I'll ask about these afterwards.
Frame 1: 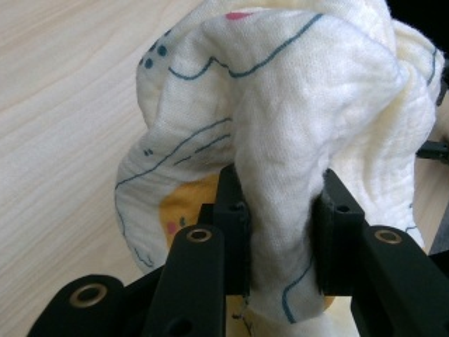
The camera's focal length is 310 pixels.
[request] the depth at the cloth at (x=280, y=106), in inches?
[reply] 3.0 inches
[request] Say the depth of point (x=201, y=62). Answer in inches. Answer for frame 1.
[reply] 3.5 inches
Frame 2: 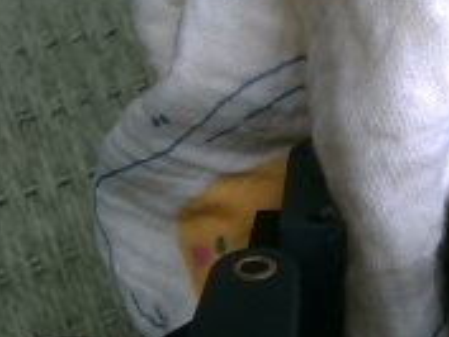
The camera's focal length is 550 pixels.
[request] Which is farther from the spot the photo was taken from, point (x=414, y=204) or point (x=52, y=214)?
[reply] Point (x=52, y=214)
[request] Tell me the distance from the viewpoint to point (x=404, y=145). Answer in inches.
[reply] 2.9 inches
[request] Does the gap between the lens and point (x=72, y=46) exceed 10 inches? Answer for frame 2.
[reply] No
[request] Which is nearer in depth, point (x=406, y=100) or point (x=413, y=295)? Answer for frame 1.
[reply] Point (x=413, y=295)
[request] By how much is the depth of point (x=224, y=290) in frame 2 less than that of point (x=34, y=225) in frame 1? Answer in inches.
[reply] 5.3 inches
